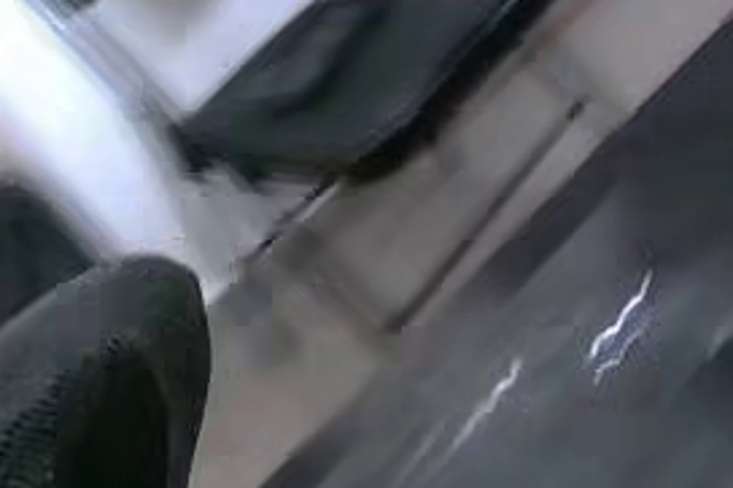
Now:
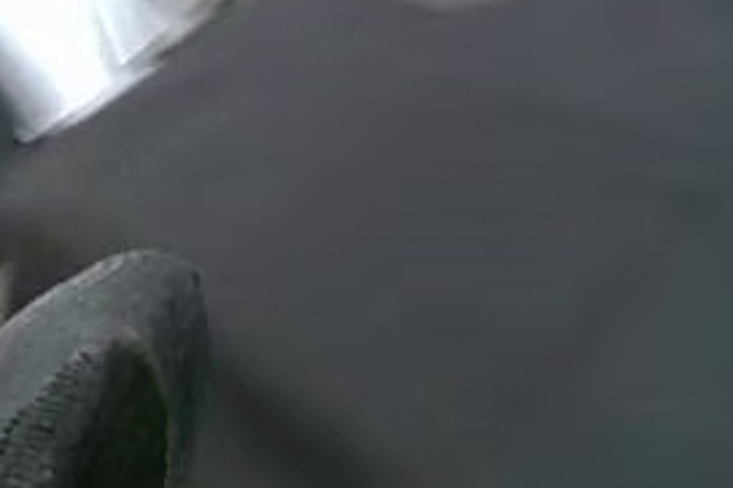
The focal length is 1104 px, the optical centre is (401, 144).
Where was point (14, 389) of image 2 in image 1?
on the gripper
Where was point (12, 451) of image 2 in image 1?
on the gripper
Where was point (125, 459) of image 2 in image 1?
on the gripper
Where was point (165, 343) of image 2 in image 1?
on the gripper
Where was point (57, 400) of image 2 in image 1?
on the gripper
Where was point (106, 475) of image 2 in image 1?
on the gripper
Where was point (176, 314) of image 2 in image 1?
on the gripper
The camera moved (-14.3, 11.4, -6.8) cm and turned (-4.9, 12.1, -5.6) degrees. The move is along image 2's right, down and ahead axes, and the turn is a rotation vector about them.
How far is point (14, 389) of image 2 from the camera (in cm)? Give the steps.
In image 1: it moves with the camera, so can't triangulate
Estimated depth ≈ 7.3 cm
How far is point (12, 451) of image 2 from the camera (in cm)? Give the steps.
In image 1: it moves with the camera, so can't triangulate
Estimated depth ≈ 6.8 cm
